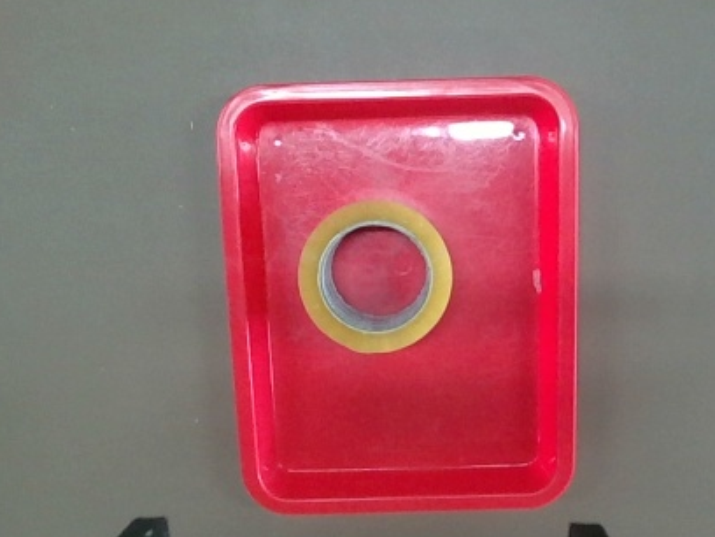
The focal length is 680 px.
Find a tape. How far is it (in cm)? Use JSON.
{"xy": [374, 272], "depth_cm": 54.1}
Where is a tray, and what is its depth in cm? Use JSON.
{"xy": [552, 325], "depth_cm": 53.3}
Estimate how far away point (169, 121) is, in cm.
52.4
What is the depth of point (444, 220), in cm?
53.4
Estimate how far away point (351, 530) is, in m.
0.577
